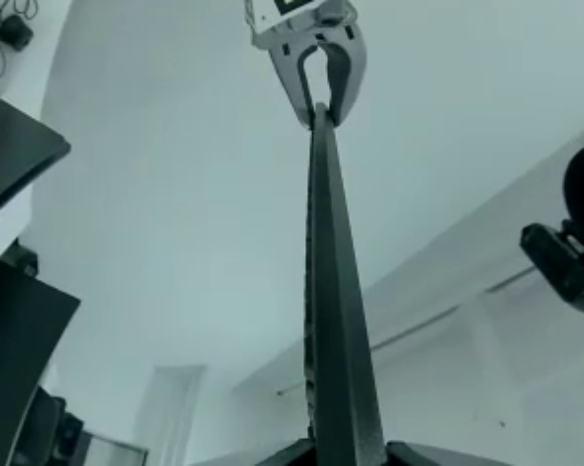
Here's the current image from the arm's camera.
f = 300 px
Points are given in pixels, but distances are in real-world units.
* **straight-line distance point (190, 336) to point (397, 160):** 2.22 metres
* **point (190, 336) depth (from camera):** 2.57 metres
* **depth to point (537, 66):** 1.00 metres
* **point (438, 149) observed depth:** 1.35 metres
* **straight-line distance point (221, 314) to point (87, 277):** 1.08 metres
